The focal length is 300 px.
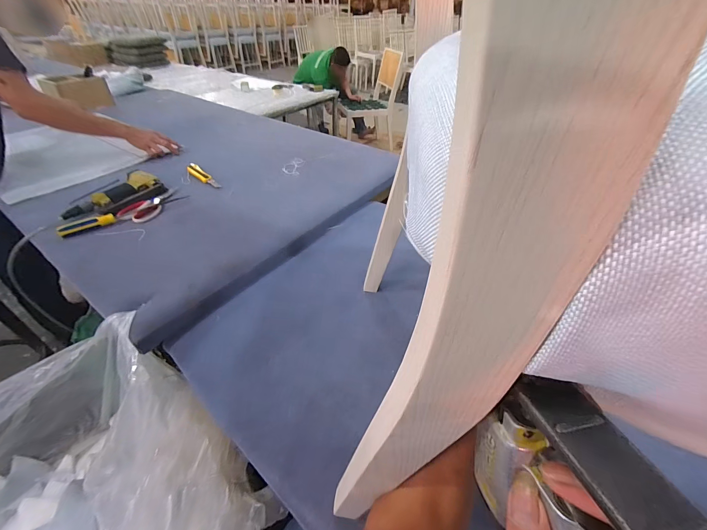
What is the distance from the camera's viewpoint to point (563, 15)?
6.0 centimetres

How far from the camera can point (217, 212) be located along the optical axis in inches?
33.74

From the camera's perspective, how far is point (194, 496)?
541 millimetres

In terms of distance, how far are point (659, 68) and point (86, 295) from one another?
92.6cm

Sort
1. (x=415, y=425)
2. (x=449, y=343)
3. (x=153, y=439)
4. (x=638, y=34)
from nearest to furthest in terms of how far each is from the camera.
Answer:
(x=638, y=34) → (x=449, y=343) → (x=415, y=425) → (x=153, y=439)

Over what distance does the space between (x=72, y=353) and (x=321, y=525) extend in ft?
1.928

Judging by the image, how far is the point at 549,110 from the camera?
0.071 meters

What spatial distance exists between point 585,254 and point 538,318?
32 mm

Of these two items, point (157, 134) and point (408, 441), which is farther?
point (157, 134)

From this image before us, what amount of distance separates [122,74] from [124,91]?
196 millimetres

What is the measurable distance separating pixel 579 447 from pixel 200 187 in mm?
1083

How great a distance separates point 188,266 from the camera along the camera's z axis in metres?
0.660

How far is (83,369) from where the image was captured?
2.154 feet

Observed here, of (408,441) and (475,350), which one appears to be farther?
(408,441)

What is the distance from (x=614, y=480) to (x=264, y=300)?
61.9cm

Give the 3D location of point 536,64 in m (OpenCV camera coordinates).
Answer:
(0.039, -0.043, 0.066)

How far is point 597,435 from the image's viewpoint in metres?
0.127

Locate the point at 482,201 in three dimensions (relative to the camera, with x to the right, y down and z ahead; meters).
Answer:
(0.037, -0.018, 0.088)

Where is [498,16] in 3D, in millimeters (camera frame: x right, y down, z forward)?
(29, -50, 61)

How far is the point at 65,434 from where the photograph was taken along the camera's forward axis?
796 mm

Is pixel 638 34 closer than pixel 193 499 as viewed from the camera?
Yes

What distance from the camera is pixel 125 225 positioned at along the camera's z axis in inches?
30.98

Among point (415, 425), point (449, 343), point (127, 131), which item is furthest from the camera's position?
point (127, 131)
